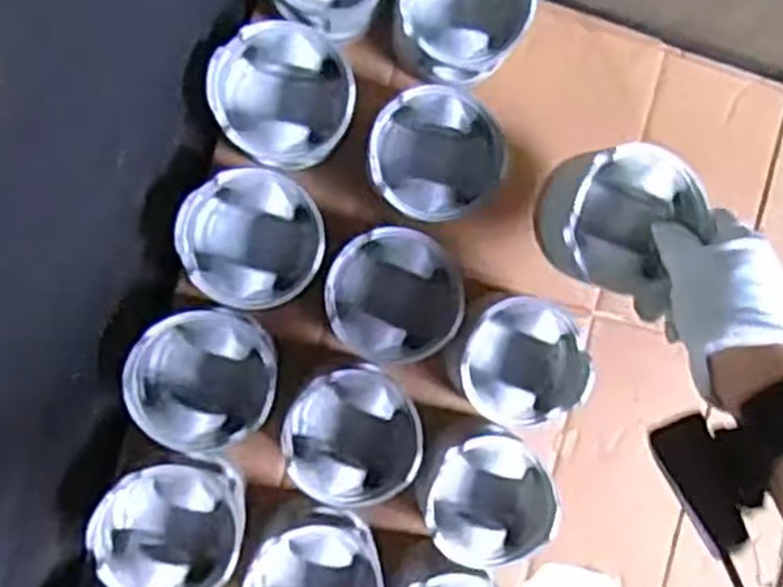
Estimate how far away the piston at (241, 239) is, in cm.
58.8
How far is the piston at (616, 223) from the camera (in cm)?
54.7
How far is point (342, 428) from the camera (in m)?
0.579
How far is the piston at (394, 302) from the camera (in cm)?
61.8
